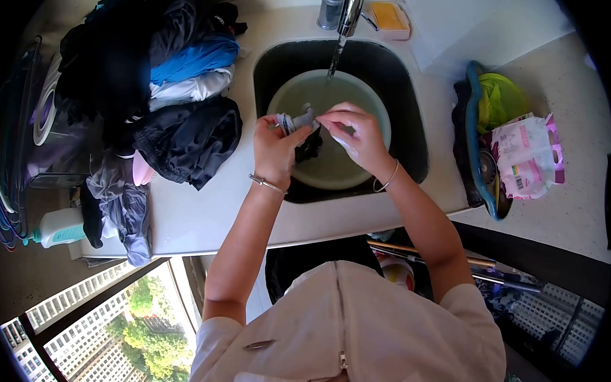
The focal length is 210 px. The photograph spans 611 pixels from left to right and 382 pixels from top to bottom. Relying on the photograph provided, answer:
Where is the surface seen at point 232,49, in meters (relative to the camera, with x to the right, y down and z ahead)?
(-0.127, -0.254, 0.298)

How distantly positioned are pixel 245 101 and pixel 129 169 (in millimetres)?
300

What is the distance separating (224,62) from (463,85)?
554mm

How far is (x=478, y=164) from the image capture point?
0.319m

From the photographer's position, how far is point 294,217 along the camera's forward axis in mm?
407

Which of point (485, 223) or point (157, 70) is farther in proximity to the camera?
point (485, 223)

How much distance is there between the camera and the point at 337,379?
15.0cm

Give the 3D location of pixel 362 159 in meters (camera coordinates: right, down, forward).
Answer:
(0.083, -0.046, 0.297)

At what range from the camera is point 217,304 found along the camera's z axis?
27.1 centimetres

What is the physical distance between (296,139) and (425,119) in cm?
33.7

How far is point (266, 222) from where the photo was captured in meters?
0.287

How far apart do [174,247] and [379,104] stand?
1.995 feet

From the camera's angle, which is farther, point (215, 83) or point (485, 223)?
point (485, 223)

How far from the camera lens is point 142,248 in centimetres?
35.6

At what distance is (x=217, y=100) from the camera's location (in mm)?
336

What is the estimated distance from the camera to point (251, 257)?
0.287m

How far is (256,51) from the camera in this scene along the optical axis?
39.6cm

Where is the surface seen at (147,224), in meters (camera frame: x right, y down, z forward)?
(-0.351, 0.070, 0.372)

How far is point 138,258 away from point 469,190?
810mm

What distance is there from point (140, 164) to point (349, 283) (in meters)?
0.444
